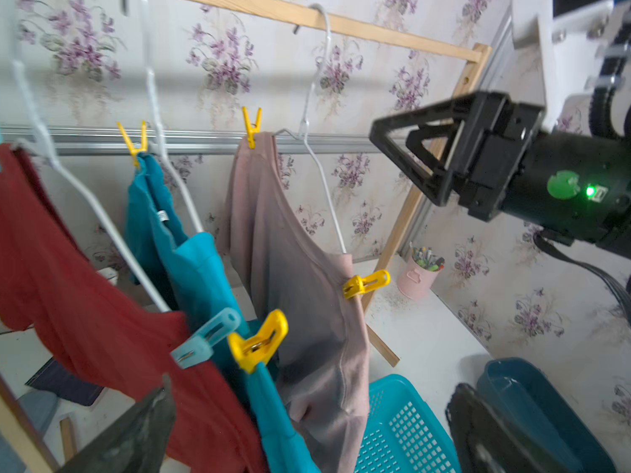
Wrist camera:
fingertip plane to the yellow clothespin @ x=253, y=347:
4 centimeters
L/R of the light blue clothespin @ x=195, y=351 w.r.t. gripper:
Left
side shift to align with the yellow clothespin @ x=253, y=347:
Left: 3 centimeters
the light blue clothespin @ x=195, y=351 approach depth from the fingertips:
4 centimeters
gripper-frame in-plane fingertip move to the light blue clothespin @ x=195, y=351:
Left: 6 centimeters, down: 3 centimeters
